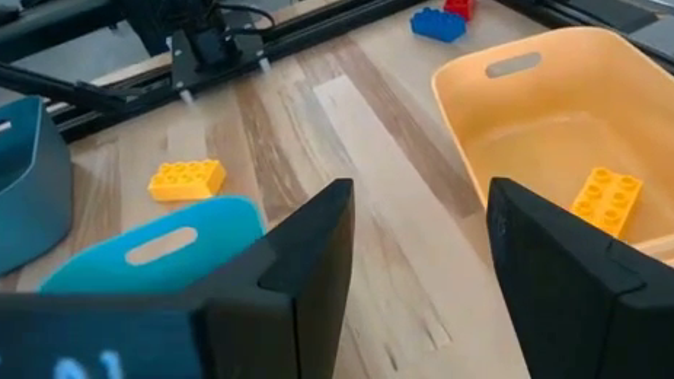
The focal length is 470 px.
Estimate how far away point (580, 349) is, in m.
0.065
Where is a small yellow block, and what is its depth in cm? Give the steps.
Location: (185, 181)
Edge pixels: (148, 183), (222, 179)
Span in pixels = √((222 − 148)² + (183 − 179)²) = 74 px
True span ≈ 7.1 cm
Depth = focal length × true span / span in pixels = 470 × 7.1 / 74 = 45.1 cm
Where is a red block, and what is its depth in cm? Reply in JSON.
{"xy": [460, 0], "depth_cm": 60.0}
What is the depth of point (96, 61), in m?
2.255
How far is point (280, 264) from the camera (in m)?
0.065
